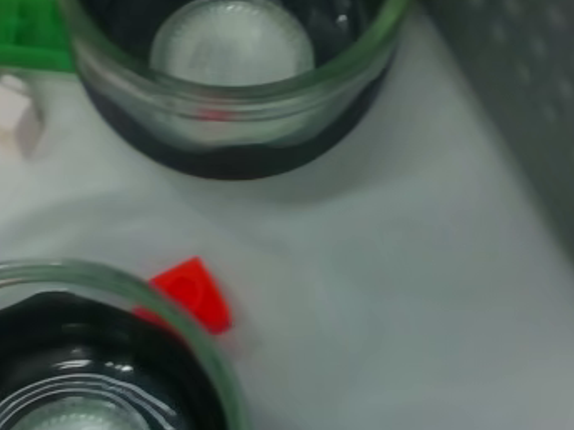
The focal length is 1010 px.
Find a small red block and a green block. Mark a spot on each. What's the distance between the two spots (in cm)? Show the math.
Small red block: pixel (187, 282), depth ≈ 22.6 cm
Green block: pixel (2, 25), depth ≈ 24.2 cm
Offset in the image plane ≈ 7.6 cm
Depth offset = 24.2 - 22.6 = 1.6 cm
Distance = √(offset in the image plane² + depth offset²) = √(7.6² + 1.6²) = 7.8 cm
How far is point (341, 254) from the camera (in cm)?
23.6
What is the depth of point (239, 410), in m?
0.188
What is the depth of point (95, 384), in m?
0.212
